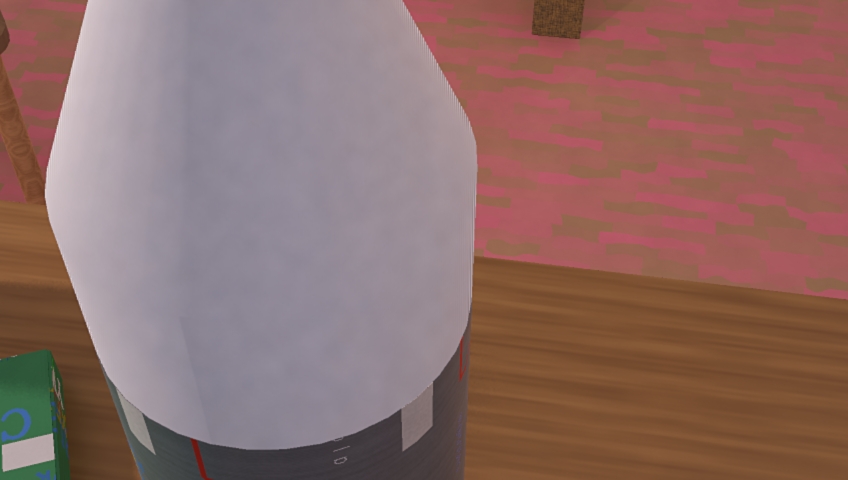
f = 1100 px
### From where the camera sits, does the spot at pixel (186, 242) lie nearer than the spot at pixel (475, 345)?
Yep

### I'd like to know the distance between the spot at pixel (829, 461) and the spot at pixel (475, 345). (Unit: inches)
About 5.0 in.

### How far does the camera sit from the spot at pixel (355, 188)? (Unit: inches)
Roughly 6.5 in.

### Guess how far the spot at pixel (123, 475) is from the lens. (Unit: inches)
I'd estimate 14.3 in.

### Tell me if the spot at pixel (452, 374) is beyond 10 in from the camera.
Nope

